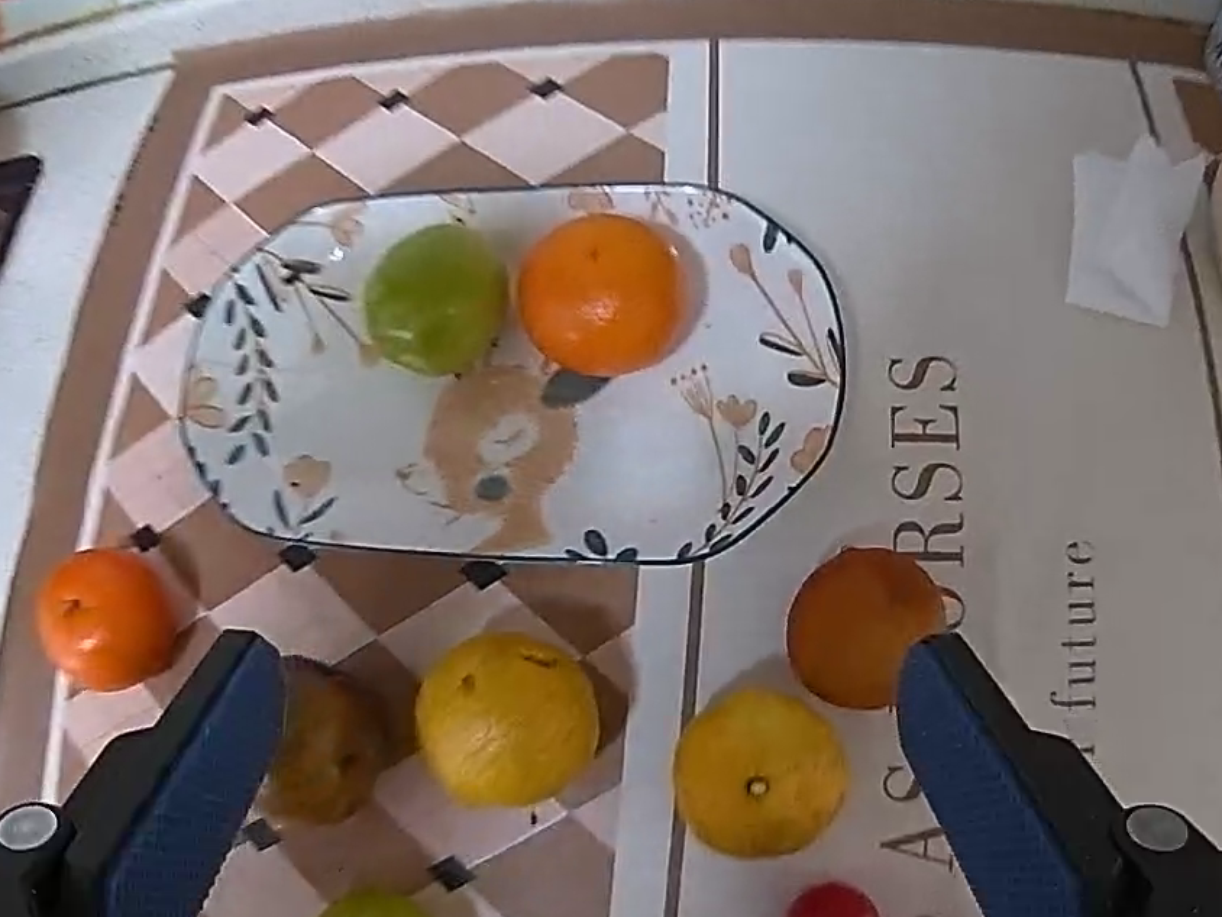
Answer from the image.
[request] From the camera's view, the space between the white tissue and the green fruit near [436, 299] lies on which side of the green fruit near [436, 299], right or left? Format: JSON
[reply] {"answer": "right"}
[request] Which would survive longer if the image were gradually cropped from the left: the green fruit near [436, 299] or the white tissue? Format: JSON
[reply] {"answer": "the white tissue"}
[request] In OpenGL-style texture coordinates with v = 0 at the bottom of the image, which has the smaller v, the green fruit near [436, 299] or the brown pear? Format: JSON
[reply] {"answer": "the brown pear"}
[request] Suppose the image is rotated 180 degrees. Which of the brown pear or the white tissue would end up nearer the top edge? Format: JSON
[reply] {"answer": "the brown pear"}
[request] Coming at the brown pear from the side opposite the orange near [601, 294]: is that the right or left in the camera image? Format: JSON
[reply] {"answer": "left"}
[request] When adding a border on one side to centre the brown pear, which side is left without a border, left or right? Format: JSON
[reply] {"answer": "right"}
